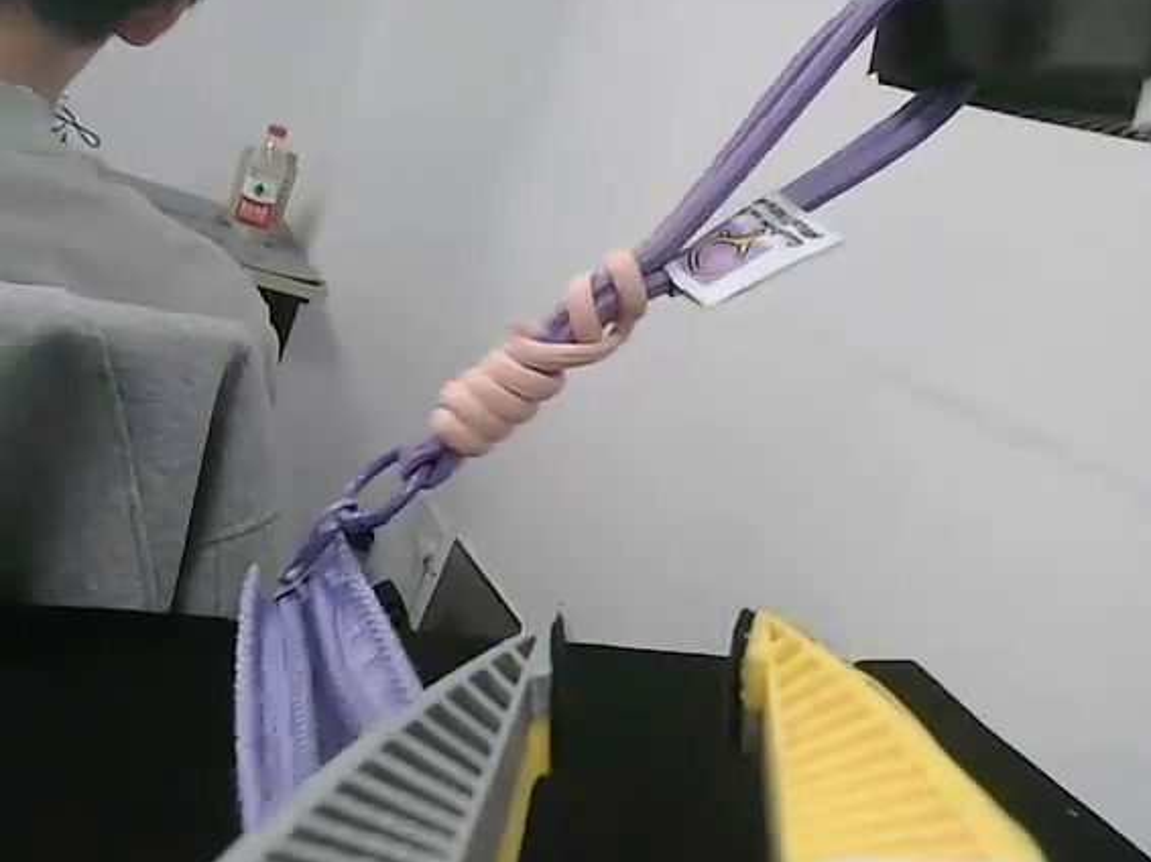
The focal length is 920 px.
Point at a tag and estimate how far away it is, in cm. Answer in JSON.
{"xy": [769, 236], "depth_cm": 20.1}
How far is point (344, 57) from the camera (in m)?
1.80
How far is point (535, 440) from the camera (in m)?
1.45
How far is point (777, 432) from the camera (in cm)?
100.7
